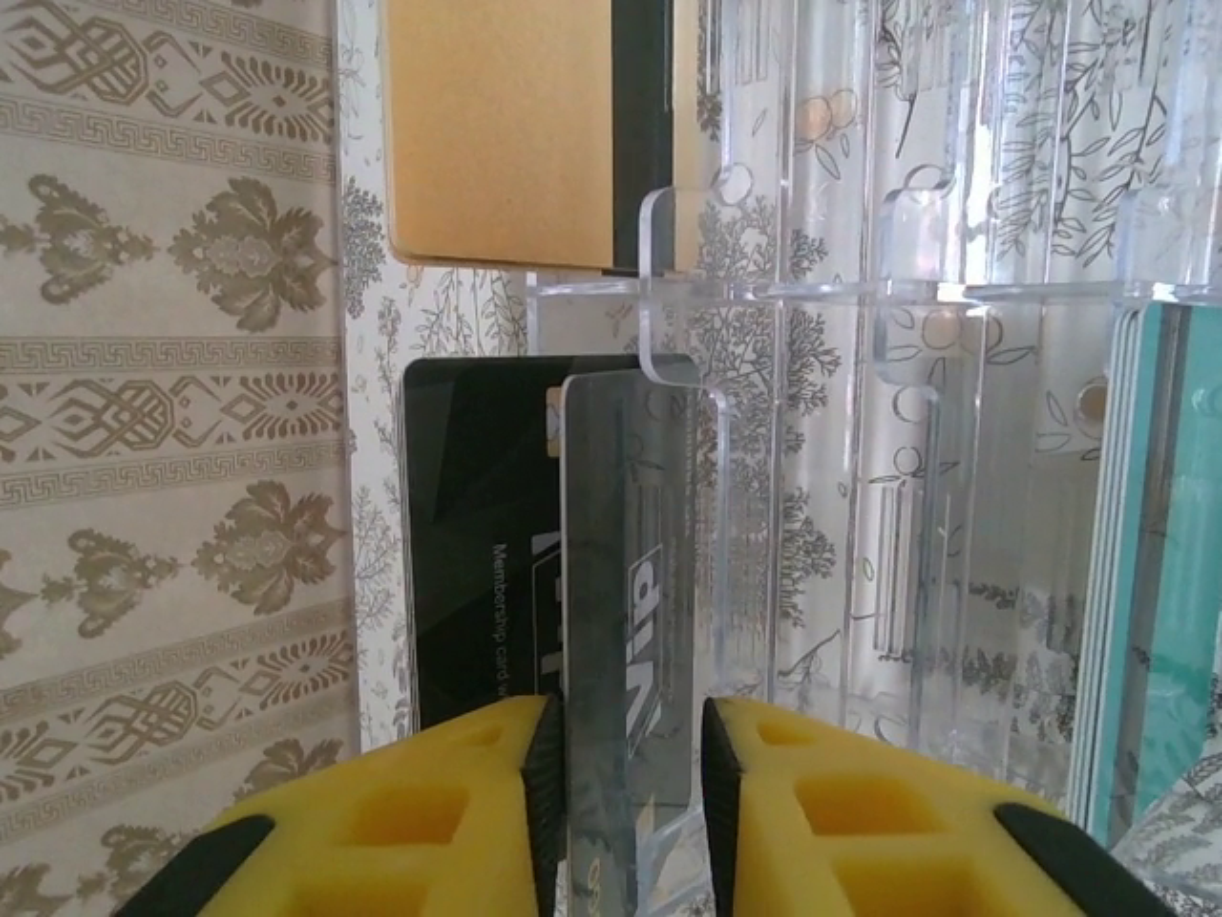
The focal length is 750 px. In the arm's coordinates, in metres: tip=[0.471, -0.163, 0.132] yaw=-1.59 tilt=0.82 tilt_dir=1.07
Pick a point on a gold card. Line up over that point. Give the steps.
Gold card: pixel (508, 134)
Spot straight below the gripper: (957, 564)
Error right in the image ~ -0.028 m
Error up in the image ~ 0.080 m
Image right, in the arm's axes = (cos(yaw), sin(yaw)) = (cos(-1.59), sin(-1.59)) = (-0.019, -1.000)
Image up, in the arm's axes = (-sin(yaw), cos(yaw)) = (1.000, -0.019)
Move = error right * image right + error up * image up = -0.028 * (-0.019, -1.000) + 0.080 * (1.000, -0.019) = (0.081, 0.026) m
Target = tip + move = (0.471, -0.163) + (0.081, 0.026) = (0.552, -0.137) m
Distance to move = sqrt(0.081**2 + 0.026**2) = 0.085 m
Lined up before the move (within 0.02 m)? 0.085 >= 0.02, so no
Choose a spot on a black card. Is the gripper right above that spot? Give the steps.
Black card: pixel (476, 535)
Spot straight below the gripper: (957, 564)
Error right in the image ~ -0.031 m
Error up in the image ~ 0.021 m
Image right, in the arm's axes = (cos(yaw), sin(yaw)) = (cos(-1.59), sin(-1.59)) = (-0.019, -1.000)
Image up, in the arm's axes = (-sin(yaw), cos(yaw)) = (1.000, -0.019)
Move = error right * image right + error up * image up = -0.031 * (-0.019, -1.000) + 0.021 * (1.000, -0.019) = (0.022, 0.031) m
Target = tip + move = (0.471, -0.163) + (0.022, 0.031) = (0.493, -0.132) m
Distance to move = sqrt(0.022**2 + 0.031**2) = 0.038 m
Lined up (within 0.02 m)? 0.038 >= 0.02, so no
